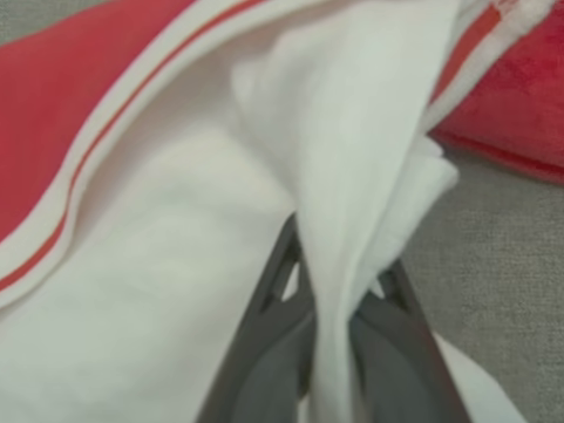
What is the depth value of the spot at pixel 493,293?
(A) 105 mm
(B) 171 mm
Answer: B
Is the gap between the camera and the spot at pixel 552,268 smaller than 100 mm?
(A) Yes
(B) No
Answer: B
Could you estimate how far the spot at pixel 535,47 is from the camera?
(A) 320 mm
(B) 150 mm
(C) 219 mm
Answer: B
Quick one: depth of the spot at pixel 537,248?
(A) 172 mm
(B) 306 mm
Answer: A
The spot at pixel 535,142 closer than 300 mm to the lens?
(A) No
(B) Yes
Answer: B
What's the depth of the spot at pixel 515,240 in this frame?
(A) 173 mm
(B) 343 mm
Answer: A
